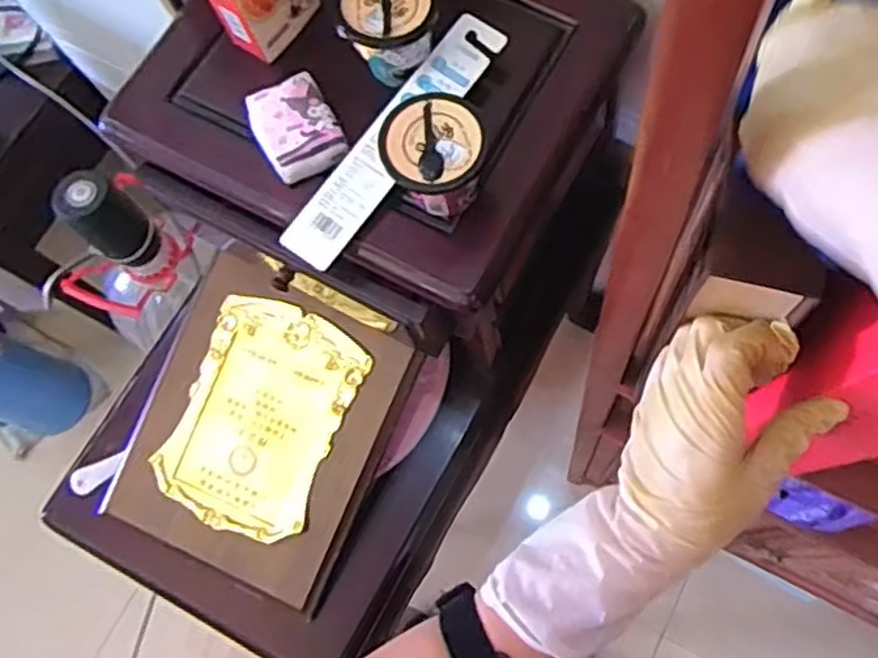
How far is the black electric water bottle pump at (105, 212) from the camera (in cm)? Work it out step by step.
Endpoints: (58, 182), (155, 258)
True span ≈ 15.1 cm
Span in pixels = √((155 - 58)² + (258 - 182)²) = 123 px
Focal length ≈ 780 px
Depth = focal length × true span / span in pixels = 780 × 15.1 / 123 = 95.8 cm
